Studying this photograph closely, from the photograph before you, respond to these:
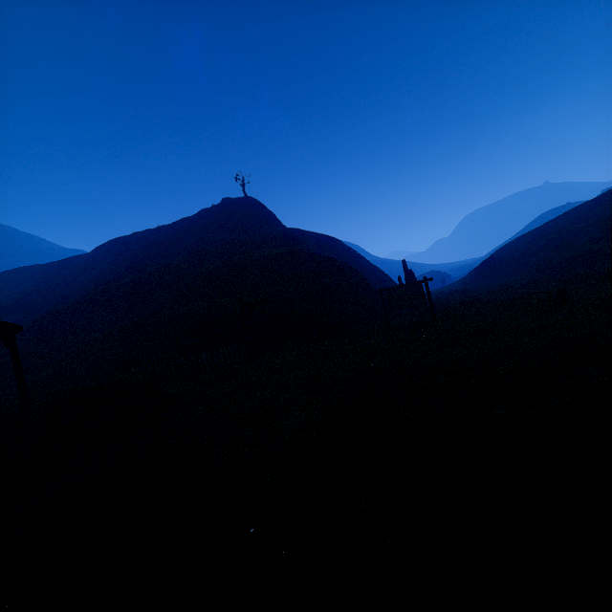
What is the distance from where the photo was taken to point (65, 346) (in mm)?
22000

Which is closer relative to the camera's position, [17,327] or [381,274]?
[17,327]

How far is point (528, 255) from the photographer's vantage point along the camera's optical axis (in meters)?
35.1

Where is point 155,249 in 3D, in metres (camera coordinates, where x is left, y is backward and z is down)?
(19.58, -39.78, -7.40)

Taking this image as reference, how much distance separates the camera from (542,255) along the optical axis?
31703mm

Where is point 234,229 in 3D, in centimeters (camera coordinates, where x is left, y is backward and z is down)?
(946, -4062, -1022)

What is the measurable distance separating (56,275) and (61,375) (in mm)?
41776

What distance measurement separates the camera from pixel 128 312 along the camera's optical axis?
26.0 m

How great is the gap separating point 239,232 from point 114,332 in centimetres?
2339

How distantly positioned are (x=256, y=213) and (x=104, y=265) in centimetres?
2433

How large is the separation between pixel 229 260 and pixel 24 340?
17048mm

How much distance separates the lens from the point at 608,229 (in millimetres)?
24141

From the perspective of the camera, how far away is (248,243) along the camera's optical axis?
32.2 metres

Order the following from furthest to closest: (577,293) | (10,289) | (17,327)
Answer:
(10,289), (577,293), (17,327)

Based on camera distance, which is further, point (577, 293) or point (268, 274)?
point (268, 274)

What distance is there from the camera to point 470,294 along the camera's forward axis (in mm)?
28781

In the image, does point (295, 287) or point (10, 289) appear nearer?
point (295, 287)

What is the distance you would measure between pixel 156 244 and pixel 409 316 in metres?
35.8

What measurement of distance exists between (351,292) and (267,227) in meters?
22.6

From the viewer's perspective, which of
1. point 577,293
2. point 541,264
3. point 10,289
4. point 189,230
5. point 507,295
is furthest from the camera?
point 10,289

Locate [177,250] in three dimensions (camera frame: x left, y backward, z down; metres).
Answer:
(16.26, -38.69, -7.07)

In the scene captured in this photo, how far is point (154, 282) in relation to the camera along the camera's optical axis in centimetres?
2605

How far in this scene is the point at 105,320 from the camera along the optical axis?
2595 cm
